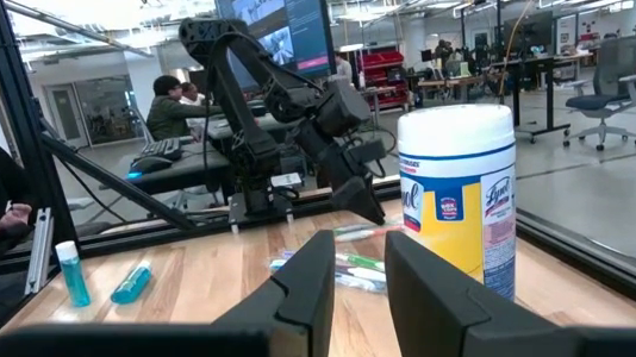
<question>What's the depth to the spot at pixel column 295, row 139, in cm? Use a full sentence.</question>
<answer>The camera is separated from the spot at pixel column 295, row 139 by 64.7 cm.</answer>
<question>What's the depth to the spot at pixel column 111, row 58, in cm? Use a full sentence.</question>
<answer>The camera is separated from the spot at pixel column 111, row 58 by 484.0 cm.</answer>
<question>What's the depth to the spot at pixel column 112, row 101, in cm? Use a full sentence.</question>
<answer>The camera is separated from the spot at pixel column 112, row 101 by 495.4 cm.</answer>
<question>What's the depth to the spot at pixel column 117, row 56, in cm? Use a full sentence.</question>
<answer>The camera is separated from the spot at pixel column 117, row 56 by 486.0 cm.</answer>
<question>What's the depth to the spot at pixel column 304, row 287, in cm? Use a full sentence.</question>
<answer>The camera is separated from the spot at pixel column 304, row 287 by 7.2 cm.</answer>
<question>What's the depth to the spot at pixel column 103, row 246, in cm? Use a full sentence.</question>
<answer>The camera is separated from the spot at pixel column 103, row 246 by 72.8 cm.</answer>
